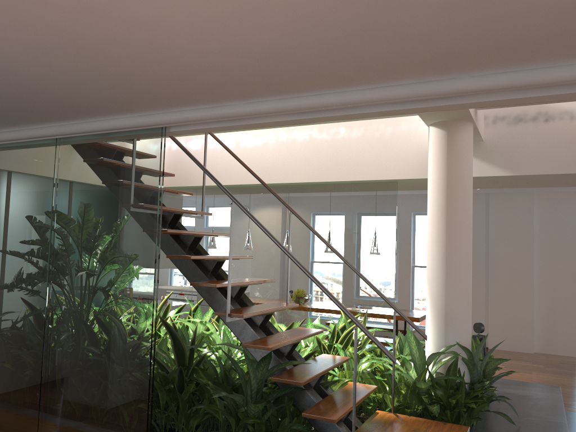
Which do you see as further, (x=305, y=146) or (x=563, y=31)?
(x=305, y=146)

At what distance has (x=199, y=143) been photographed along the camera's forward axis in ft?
18.9

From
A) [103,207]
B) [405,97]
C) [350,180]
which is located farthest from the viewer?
[350,180]

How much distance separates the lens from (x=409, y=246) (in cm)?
931

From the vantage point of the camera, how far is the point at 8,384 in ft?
11.3

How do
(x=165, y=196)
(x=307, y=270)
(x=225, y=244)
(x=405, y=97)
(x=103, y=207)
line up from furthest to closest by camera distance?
(x=165, y=196)
(x=225, y=244)
(x=103, y=207)
(x=307, y=270)
(x=405, y=97)

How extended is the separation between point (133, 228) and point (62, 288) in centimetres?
71

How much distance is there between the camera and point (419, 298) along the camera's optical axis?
9.24m

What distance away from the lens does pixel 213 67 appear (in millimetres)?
2138

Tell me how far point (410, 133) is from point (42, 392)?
12.0 feet

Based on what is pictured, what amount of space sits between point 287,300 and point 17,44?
2.39 m

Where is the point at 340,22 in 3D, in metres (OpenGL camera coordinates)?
(0.18, 0.65, -1.68)

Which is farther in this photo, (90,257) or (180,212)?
(180,212)

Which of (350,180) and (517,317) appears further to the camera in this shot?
(517,317)

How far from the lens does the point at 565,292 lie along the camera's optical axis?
26.7ft

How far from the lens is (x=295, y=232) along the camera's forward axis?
529 centimetres

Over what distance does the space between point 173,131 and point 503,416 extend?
294 centimetres

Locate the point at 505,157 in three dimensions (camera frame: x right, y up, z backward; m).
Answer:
(1.87, 0.50, -4.28)

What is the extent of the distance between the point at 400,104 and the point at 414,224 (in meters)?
7.26

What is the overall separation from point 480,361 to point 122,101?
3221 millimetres

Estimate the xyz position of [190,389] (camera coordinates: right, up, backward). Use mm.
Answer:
(-608, -1088, -3128)

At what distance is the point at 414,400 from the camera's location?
135 inches

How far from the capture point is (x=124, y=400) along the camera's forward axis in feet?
9.73
